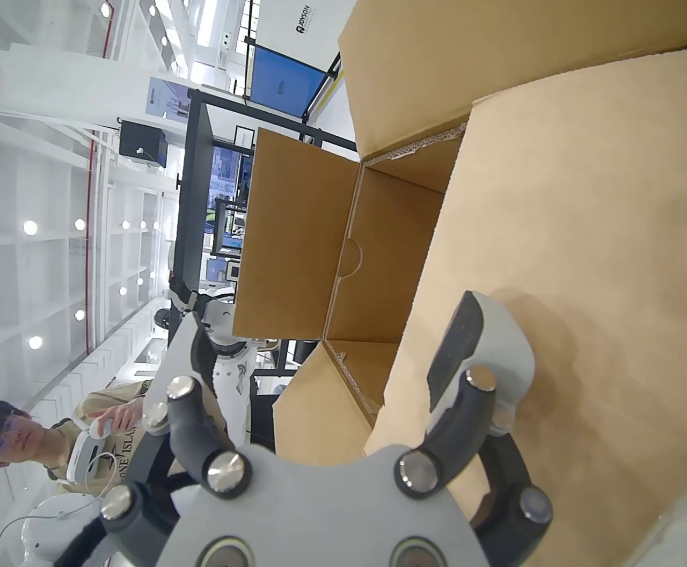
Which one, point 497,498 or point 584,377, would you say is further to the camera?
point 584,377

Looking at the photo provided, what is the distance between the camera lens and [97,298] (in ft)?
13.317

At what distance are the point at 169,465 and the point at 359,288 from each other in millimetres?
287

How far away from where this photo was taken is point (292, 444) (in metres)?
0.281

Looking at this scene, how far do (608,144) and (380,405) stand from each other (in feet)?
0.738

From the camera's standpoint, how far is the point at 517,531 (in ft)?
0.175

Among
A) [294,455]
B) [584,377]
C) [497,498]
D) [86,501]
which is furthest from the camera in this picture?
[86,501]

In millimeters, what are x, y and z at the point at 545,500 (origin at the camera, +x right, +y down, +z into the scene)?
(51, 53, 58)

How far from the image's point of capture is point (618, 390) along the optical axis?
79 millimetres

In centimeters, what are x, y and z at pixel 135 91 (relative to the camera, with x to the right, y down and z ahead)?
(-222.6, -212.1, 263.8)

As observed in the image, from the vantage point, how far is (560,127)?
99 millimetres

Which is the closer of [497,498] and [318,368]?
[497,498]

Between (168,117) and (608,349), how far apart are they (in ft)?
12.820

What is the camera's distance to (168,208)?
4.830 m

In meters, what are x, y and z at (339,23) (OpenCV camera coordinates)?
(0.021, -2.310, 2.135)

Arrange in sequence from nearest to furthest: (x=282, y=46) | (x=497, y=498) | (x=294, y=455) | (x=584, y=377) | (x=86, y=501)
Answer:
(x=497, y=498)
(x=584, y=377)
(x=294, y=455)
(x=86, y=501)
(x=282, y=46)

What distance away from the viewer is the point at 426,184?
0.307 metres

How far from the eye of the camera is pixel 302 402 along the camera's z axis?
0.303 metres

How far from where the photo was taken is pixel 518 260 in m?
0.111

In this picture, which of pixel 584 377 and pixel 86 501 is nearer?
pixel 584 377

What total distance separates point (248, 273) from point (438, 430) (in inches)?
10.40

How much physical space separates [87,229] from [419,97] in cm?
538.4
